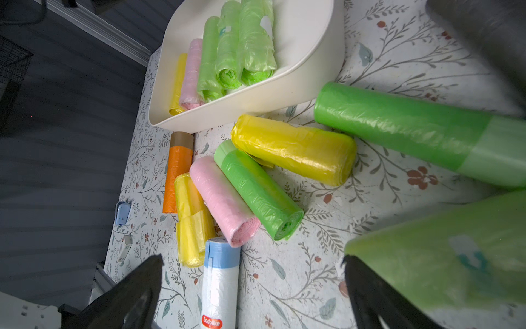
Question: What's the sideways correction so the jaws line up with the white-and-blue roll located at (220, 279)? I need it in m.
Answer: left: 0.043 metres

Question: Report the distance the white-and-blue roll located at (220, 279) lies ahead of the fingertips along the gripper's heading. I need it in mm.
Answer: about 80 millimetres

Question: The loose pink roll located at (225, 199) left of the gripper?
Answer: yep

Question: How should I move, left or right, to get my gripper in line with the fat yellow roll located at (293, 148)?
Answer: right

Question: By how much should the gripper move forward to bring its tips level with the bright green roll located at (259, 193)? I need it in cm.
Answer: about 11.0 centimetres

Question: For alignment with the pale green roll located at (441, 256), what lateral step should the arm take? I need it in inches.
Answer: right: 4.4 inches

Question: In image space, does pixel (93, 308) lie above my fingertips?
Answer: nope

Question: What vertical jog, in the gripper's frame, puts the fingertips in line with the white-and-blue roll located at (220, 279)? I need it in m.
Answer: down: 0.134 metres

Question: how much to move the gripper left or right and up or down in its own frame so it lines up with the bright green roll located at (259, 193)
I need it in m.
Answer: right: 0.004 metres and down: 0.037 metres

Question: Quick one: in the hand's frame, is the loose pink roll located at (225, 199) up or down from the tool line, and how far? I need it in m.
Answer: down: 0.059 metres

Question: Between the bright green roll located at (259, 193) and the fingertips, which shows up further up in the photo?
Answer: the bright green roll located at (259, 193)

